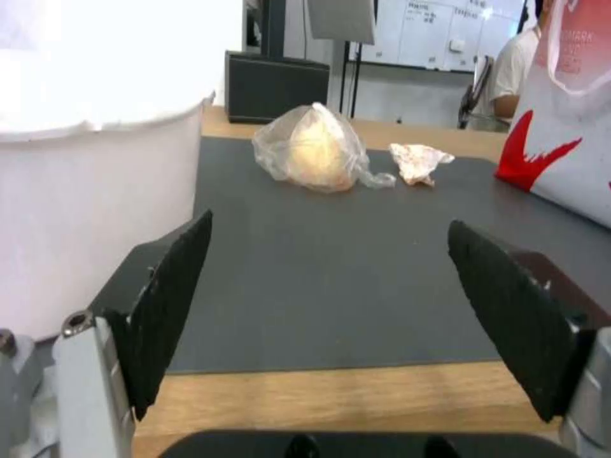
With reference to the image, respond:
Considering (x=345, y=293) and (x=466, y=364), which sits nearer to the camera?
(x=466, y=364)

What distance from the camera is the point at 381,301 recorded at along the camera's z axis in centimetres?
22.3

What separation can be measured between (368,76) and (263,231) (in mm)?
2983

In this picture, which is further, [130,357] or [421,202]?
[421,202]

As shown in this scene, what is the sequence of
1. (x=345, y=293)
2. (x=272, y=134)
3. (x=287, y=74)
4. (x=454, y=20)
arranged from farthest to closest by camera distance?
(x=454, y=20), (x=287, y=74), (x=272, y=134), (x=345, y=293)

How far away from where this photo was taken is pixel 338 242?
0.921 feet

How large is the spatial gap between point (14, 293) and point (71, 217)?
0.038 meters

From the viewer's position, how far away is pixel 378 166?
0.458 meters

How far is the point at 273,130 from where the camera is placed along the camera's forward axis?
0.361 meters

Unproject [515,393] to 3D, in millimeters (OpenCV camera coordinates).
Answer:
(120, 69, 174)

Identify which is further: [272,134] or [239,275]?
[272,134]

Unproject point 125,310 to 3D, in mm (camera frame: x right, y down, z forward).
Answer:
(-45, 15, 77)

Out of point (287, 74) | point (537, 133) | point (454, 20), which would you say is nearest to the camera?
point (537, 133)

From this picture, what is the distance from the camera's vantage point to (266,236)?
0.906 feet

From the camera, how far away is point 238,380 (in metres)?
0.166

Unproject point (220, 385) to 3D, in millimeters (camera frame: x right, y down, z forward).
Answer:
(-45, 61, 163)

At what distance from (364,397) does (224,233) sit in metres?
0.162

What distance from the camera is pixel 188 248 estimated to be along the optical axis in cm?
10.7

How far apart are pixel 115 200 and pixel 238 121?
0.465m

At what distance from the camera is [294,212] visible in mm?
316

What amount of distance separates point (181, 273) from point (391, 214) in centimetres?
27.0

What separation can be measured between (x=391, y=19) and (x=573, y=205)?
8.852 feet

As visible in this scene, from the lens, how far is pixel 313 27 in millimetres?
1931
